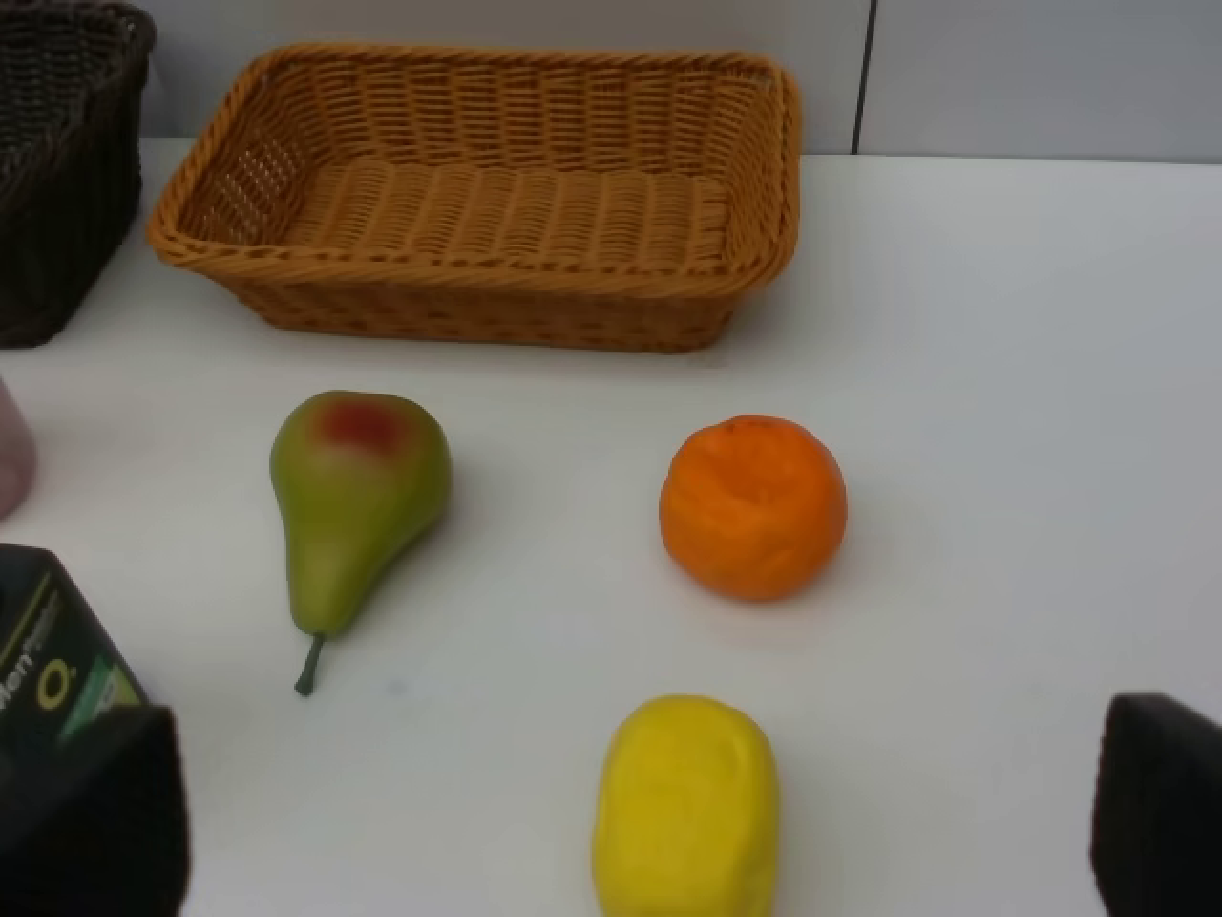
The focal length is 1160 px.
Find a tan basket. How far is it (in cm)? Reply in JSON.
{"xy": [388, 191], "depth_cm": 64.7}
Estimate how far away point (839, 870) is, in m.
0.391
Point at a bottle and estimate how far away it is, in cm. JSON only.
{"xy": [14, 434], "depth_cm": 50.5}
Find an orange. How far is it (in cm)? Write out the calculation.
Location: (753, 511)
Endpoints: (665, 485), (845, 530)
Size in pixels = √((845 − 665)² + (530 − 485)²) = 186 px
True size ≈ 7.1 cm
Distance = focal length × true size / size in pixels = 1160 × 7.1 / 186 = 44.3 cm
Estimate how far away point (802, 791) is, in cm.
40.9
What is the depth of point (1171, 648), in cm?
44.4
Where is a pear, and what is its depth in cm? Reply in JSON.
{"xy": [358, 459], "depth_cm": 44.7}
